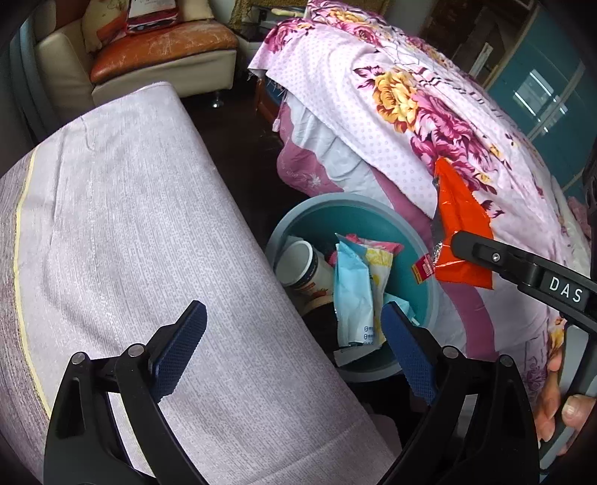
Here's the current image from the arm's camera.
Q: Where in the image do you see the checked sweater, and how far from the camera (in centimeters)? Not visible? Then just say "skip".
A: skip
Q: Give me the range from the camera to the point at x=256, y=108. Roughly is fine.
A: 76 centimetres
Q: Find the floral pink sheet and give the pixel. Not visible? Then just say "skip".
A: x=403, y=93
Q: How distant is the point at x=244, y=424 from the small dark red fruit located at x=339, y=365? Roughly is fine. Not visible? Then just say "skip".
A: skip
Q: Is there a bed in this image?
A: Yes
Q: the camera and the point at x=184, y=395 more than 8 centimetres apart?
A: Yes
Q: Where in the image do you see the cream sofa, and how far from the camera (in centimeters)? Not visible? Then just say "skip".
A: x=175, y=63, 60 centimetres
